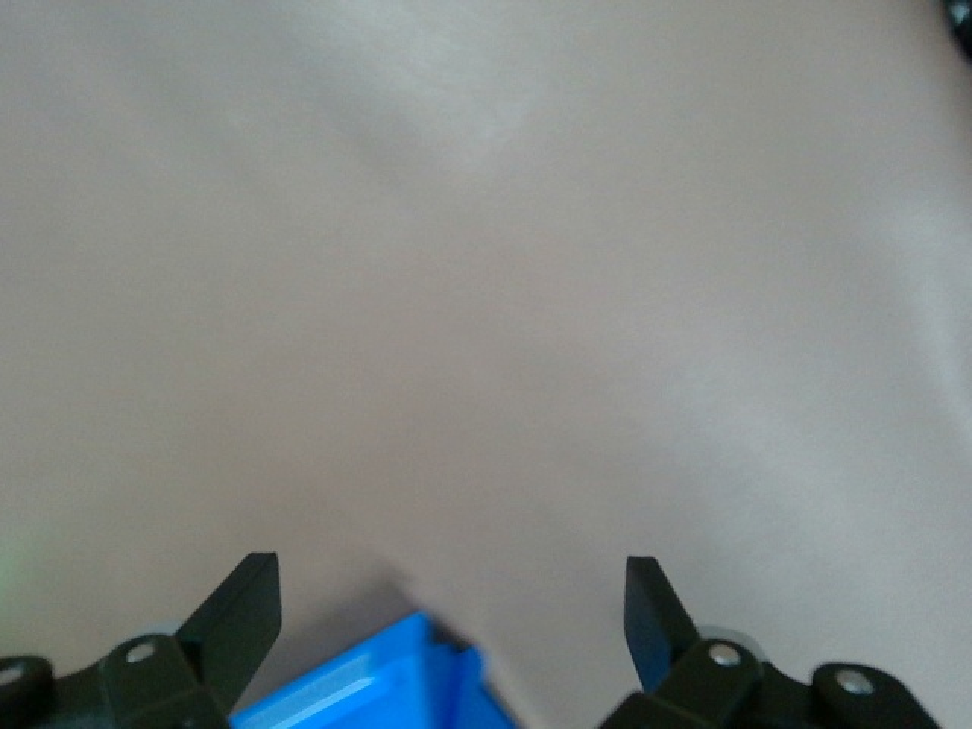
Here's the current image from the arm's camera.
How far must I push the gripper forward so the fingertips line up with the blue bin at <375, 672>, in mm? 270mm
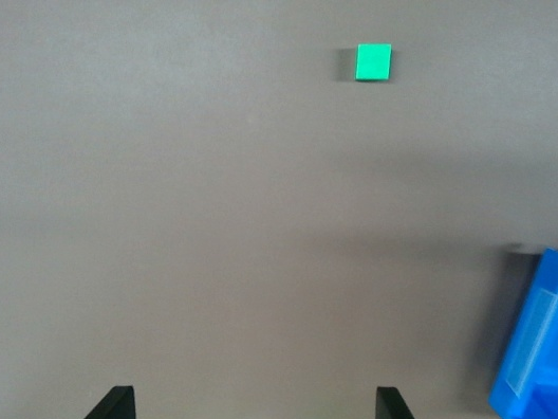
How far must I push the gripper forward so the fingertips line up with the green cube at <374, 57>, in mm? 310mm
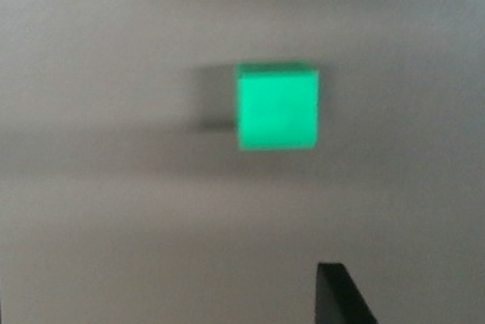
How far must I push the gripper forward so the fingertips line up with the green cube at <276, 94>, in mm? 90mm
